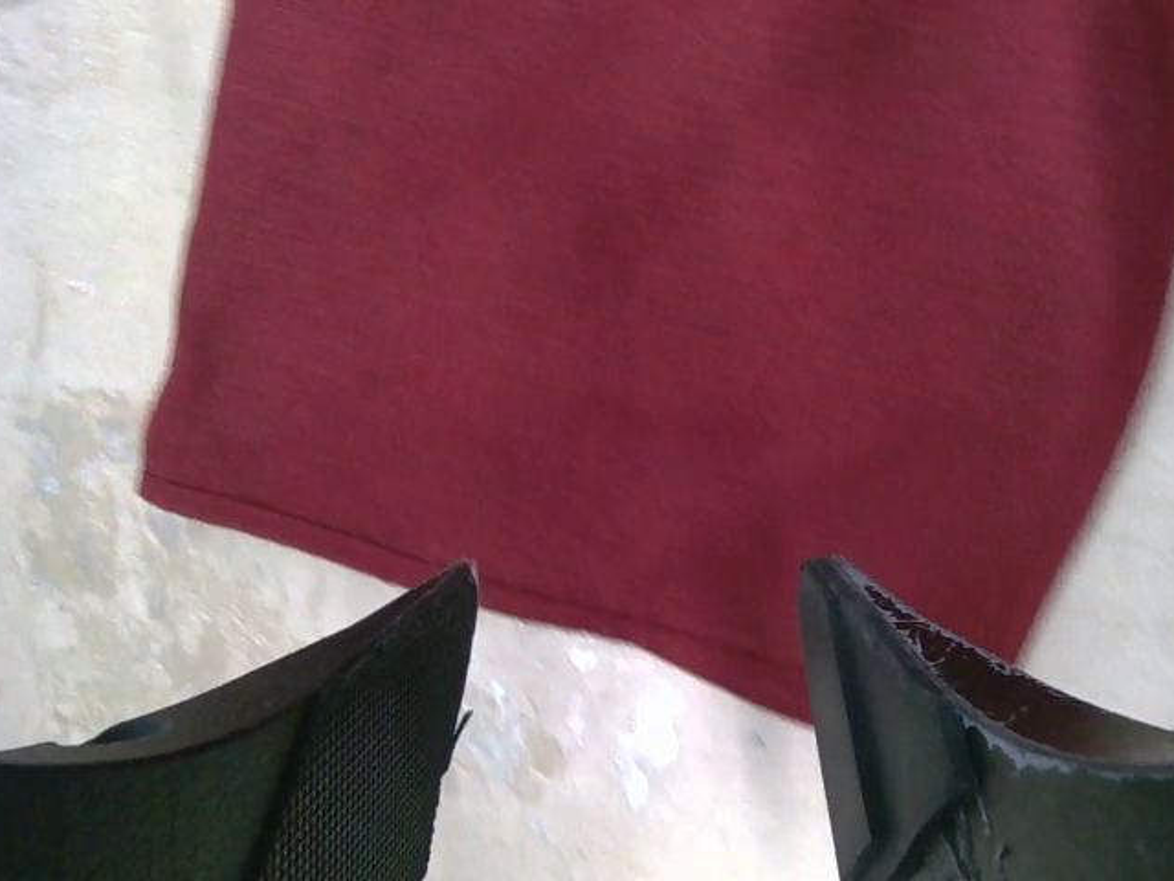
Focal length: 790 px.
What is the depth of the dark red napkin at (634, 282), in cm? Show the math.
Actual size ≈ 26.9 cm
Edge pixels: (202, 195), (1137, 385)
Size in pixels = √((1137 − 202)² + (385 − 195)²) = 954 px
Distance from the camera = focal length × actual size / size in pixels = 790 × 26.9 / 954 = 22.3 cm
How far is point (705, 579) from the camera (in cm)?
21.8
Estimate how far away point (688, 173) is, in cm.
20.4
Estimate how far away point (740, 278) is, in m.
0.206
